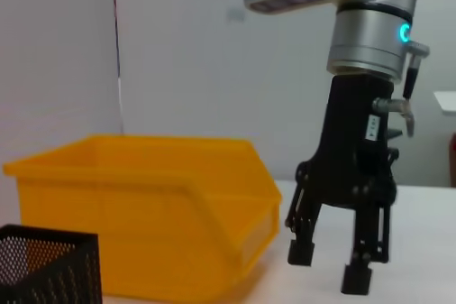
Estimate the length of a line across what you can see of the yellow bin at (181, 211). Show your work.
Actual size ≈ 23.0 cm
Edge pixels: (22, 215), (278, 223)
Size in pixels = √((278 - 22)² + (223 - 215)²) = 256 px
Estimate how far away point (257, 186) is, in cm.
55.3
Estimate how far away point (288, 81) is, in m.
0.83
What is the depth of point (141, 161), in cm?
58.0
